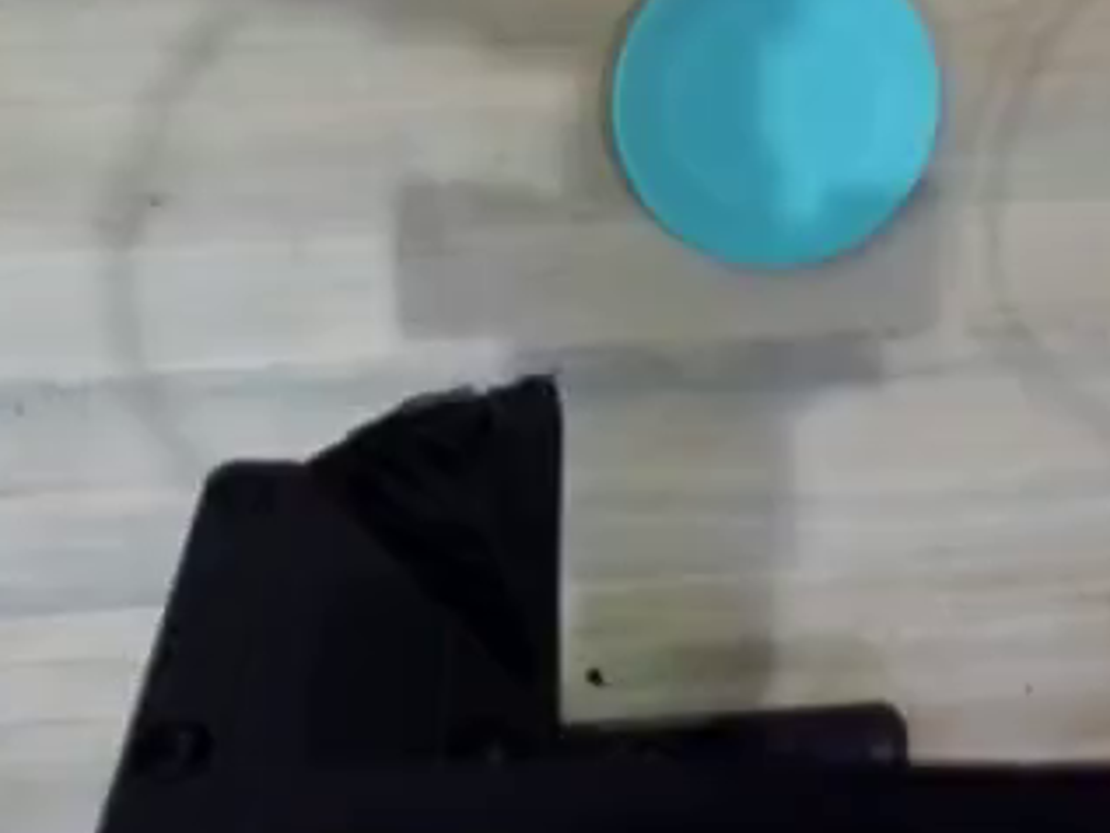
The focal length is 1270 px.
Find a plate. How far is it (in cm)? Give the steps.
Pixel: (779, 96)
Endpoints: (607, 101), (940, 101)
Size in pixels = 940 - 607 = 333 px
True size ~ 11.7 cm
Depth = focal length * true size / size in pixels = 1270 * 11.7 / 333 = 44.6 cm
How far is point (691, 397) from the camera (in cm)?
47.4
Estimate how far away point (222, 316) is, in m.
0.46
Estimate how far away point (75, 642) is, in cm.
48.2
